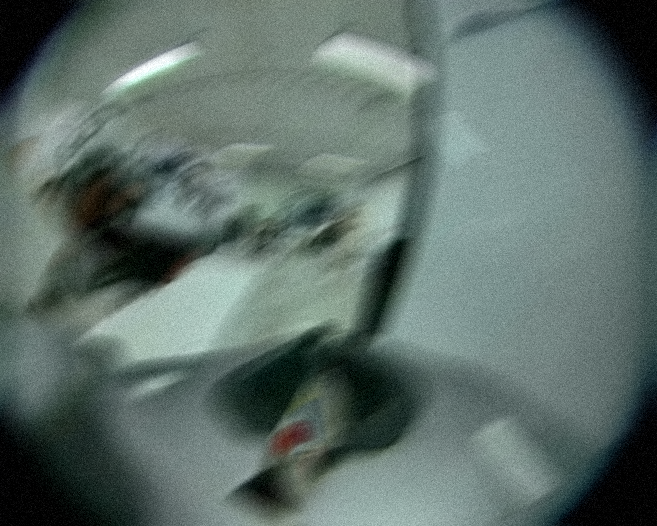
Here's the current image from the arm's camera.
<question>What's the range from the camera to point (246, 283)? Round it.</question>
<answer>The depth is 4 ft.</answer>
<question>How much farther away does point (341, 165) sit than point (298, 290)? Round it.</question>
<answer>I'd say 4 ft.</answer>
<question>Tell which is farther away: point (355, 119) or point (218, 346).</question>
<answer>The farther one is point (355, 119).</answer>
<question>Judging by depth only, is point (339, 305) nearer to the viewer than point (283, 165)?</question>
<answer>yes</answer>
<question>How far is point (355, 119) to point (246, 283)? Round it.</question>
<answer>My estimate is 10 ft.</answer>
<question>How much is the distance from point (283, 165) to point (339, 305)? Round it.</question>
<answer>Around 14 ft, point to point.</answer>
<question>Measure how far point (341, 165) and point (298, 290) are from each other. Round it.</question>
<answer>Roughly 11 ft in a straight line.</answer>
